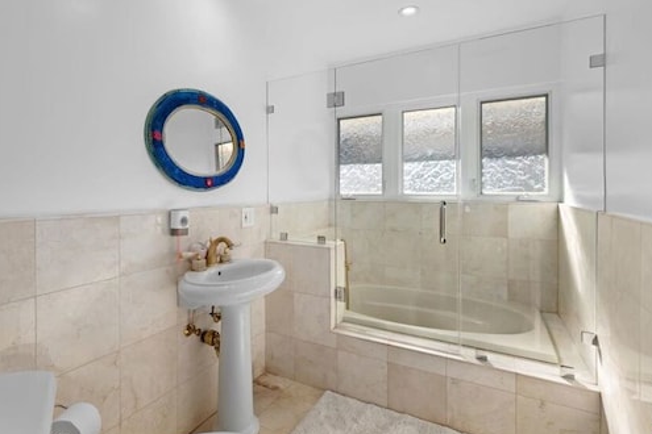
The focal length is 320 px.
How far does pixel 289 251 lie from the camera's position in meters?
2.19

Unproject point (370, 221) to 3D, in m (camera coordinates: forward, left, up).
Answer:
(2.53, -0.32, -0.02)

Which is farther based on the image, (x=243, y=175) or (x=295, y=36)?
(x=295, y=36)

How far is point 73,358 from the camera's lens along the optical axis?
1.16 metres

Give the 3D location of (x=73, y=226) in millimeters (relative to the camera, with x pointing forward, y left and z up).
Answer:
(1139, 974, -37)

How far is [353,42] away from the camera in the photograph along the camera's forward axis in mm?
2608

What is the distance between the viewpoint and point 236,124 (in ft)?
6.26

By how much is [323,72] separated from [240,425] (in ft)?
7.36

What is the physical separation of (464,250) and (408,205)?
49 cm

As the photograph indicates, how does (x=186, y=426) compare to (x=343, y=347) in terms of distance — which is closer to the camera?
(x=186, y=426)

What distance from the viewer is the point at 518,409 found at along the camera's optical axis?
174cm

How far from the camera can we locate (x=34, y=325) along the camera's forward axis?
1.05 m

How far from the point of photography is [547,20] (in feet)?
7.93

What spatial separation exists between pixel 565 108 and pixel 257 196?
205 cm

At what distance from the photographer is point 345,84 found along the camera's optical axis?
2.30m

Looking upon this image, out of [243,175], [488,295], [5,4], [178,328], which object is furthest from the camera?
[488,295]

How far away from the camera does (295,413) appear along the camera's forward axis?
191 centimetres

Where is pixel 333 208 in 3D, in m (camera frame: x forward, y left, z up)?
(2.45, -0.04, 0.07)

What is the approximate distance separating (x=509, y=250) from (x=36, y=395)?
256cm

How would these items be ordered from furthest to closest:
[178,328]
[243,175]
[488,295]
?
[488,295], [243,175], [178,328]

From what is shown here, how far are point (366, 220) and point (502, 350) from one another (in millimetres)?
1121

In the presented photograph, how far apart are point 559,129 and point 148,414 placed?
2.89m
